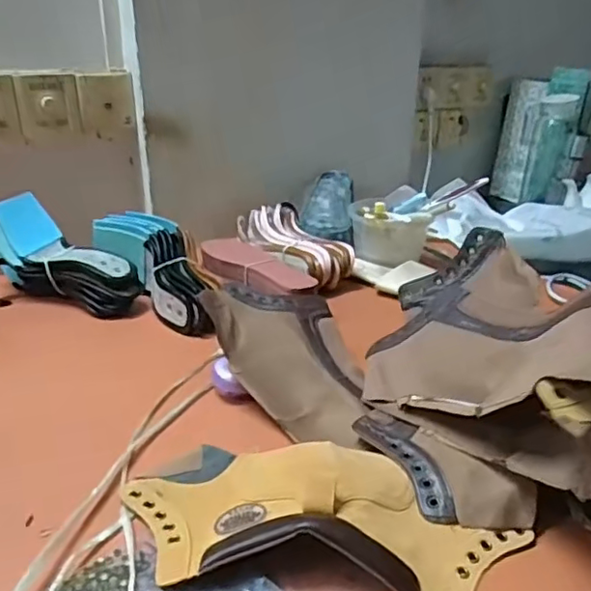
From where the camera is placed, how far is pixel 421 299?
0.643 metres

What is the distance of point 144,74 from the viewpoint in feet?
2.951

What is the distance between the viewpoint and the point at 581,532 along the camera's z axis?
44.6 centimetres

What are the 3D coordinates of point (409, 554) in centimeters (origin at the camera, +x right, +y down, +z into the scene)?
(8.2, 18.6, 42.3)

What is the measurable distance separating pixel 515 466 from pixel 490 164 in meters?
1.042

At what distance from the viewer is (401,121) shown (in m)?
1.194

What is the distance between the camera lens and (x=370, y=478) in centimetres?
46.6

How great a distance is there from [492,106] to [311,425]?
1009mm

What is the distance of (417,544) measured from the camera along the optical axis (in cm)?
43.3

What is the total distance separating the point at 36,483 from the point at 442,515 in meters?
0.450

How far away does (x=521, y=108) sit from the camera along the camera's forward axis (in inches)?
50.18

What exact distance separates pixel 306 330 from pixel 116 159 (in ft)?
1.692

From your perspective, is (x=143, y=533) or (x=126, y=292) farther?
(x=126, y=292)

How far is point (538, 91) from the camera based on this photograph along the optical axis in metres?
1.250

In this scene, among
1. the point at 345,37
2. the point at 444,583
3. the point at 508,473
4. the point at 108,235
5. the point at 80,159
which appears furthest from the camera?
the point at 345,37

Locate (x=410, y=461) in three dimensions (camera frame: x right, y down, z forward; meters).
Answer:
(0.097, 0.139, 0.496)

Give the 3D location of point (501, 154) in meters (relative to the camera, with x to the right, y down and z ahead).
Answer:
(0.470, -0.322, 1.346)

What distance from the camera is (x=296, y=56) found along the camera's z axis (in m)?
1.150

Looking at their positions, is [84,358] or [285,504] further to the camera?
[84,358]

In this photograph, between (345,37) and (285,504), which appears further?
(345,37)

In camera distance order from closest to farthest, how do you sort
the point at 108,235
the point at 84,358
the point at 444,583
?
the point at 444,583
the point at 84,358
the point at 108,235

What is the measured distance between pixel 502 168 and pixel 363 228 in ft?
1.972

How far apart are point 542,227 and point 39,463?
2.815 feet
